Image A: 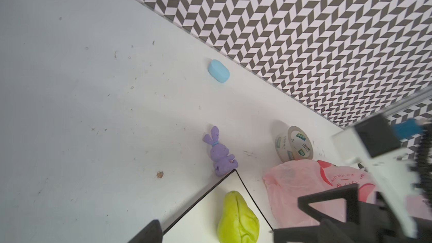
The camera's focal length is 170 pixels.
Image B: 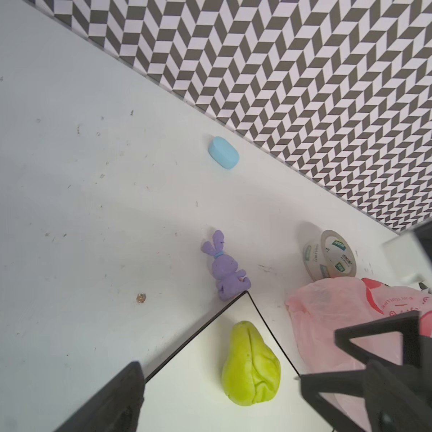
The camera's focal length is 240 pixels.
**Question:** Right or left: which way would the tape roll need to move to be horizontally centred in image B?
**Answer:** left

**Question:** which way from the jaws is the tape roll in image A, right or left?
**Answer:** right

